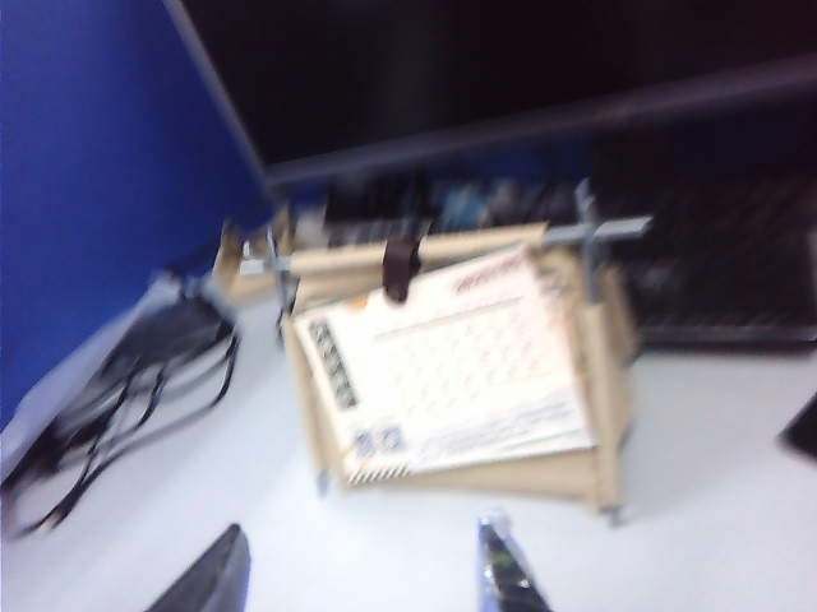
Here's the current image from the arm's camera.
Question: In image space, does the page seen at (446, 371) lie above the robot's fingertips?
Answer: Yes.

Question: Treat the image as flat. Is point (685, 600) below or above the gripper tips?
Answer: Below.

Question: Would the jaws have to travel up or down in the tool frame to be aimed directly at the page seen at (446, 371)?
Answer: Down.

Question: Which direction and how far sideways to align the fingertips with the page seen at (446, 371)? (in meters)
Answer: Right: 0.022 meters.

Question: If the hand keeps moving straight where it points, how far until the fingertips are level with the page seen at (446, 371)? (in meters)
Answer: Around 0.199 meters.

